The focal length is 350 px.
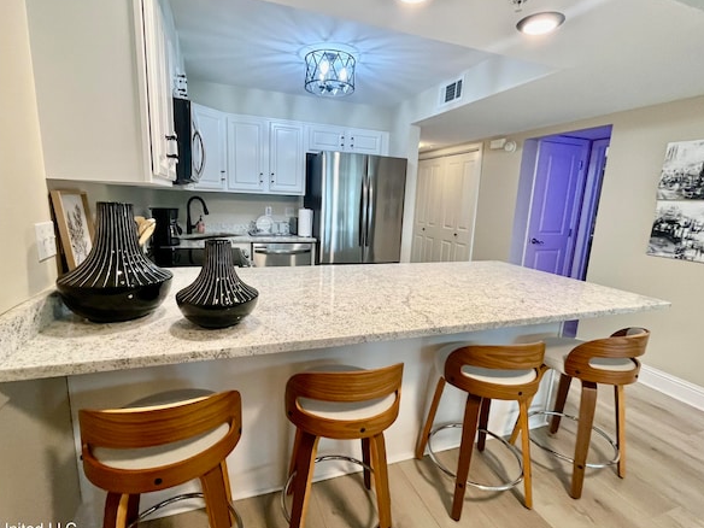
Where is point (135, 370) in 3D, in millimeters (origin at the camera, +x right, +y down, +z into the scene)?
(-814, 401, 1281)

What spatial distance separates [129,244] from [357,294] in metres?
0.90

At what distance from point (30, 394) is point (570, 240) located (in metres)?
5.06

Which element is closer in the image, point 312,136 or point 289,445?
point 289,445

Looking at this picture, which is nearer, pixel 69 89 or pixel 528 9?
pixel 69 89

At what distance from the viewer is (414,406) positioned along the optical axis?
181 centimetres

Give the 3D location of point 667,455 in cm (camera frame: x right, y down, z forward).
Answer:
(182, 111, 205)

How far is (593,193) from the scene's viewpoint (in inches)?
170

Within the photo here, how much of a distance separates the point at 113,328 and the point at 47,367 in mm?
236

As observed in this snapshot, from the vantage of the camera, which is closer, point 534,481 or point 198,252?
point 534,481

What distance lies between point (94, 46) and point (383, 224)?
315cm

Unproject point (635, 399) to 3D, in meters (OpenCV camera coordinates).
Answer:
(2.15, 1.03, 2.68)

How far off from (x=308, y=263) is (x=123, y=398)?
8.77 ft

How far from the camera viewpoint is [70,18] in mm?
1099

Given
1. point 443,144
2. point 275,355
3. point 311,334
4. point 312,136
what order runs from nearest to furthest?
1. point 311,334
2. point 275,355
3. point 312,136
4. point 443,144

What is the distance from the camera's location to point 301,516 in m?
1.16

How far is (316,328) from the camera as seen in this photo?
1.14m

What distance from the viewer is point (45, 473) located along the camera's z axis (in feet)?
3.50

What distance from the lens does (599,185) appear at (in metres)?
4.31

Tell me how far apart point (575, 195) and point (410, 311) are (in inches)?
158

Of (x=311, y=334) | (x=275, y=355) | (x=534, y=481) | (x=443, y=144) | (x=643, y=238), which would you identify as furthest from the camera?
(x=443, y=144)

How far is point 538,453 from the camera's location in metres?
1.97

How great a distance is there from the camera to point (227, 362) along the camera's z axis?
1.40 meters
